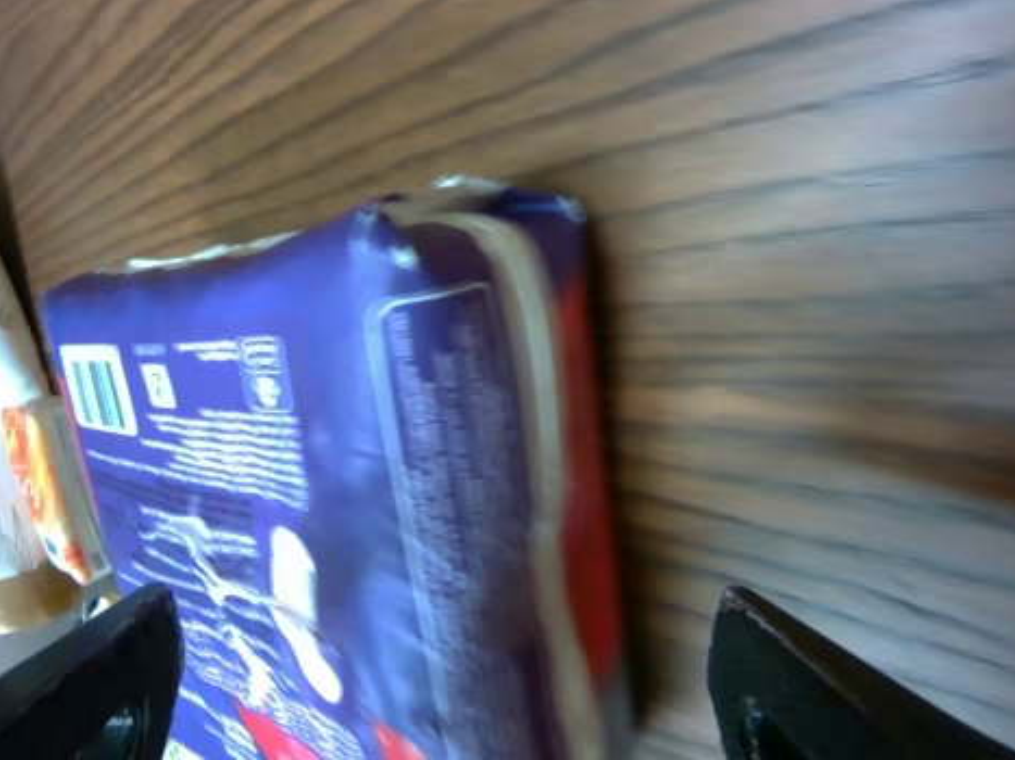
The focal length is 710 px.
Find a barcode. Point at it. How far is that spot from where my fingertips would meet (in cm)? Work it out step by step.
Where the fingertips would meet: at (439, 624), depth ≈ 9.5 cm
Barcode: at (92, 368), depth ≈ 14.5 cm
Forward = object depth − fingertip depth = 14.5 − 9.5 = 5.0 cm
Right of the fingertips ≈ -7.2 cm
Down from the fingertips ≈ -3.4 cm
Distance = √(forward² + right² + down²) = √(5.0² + (-7.2)² + (-3.4)²) = 9.4 cm
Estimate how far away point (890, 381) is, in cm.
10.0
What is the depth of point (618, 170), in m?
0.12
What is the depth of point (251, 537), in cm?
11.8
